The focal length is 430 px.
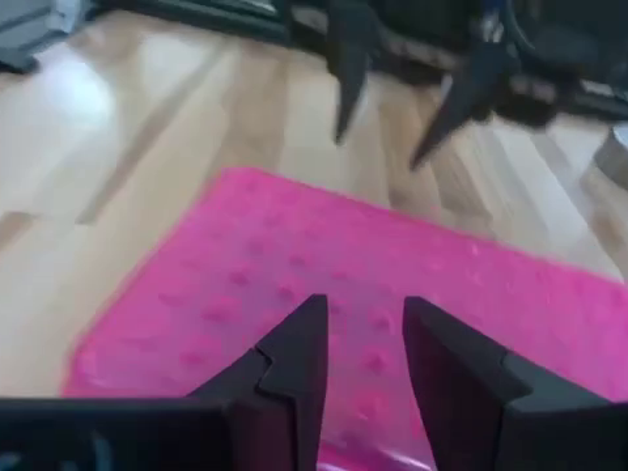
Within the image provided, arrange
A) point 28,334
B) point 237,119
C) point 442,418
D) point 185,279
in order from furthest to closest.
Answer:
point 237,119, point 28,334, point 185,279, point 442,418

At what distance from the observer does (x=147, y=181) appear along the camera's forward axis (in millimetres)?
280

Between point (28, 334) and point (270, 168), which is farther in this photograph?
point (270, 168)

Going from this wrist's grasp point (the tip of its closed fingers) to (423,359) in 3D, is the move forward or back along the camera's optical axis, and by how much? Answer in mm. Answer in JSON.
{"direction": "back", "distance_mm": 21}

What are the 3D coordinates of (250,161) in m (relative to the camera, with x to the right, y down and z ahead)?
(-0.047, -0.055, 0.319)

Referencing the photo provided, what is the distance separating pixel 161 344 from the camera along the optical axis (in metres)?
0.12

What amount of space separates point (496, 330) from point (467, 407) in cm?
8.9

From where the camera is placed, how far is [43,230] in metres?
0.23

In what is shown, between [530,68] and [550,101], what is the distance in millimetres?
28

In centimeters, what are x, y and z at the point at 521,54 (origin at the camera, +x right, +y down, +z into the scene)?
(11.4, -9.9, 22.9)

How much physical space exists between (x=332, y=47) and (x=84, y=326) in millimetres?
209

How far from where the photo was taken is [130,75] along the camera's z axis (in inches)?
15.40

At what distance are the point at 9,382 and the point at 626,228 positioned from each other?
43.7 cm

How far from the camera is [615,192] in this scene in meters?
0.41

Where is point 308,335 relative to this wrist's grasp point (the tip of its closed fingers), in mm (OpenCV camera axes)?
(-15, 0, -28)

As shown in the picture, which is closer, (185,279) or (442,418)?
(442,418)

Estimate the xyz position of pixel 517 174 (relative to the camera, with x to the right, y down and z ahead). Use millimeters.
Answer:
(192, -57, 394)

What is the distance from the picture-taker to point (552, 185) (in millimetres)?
392

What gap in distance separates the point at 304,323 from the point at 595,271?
0.30 m

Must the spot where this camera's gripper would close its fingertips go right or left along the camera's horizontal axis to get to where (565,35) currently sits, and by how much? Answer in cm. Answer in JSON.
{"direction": "right", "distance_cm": 11.9}

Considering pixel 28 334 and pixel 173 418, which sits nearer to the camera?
pixel 173 418

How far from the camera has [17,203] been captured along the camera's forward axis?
0.24 metres

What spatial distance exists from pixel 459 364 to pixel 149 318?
0.09m

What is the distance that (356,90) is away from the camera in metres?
0.24

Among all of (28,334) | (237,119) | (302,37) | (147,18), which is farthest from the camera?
(147,18)

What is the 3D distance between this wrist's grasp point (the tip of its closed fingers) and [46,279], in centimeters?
17.3

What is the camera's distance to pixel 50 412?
0.116 feet
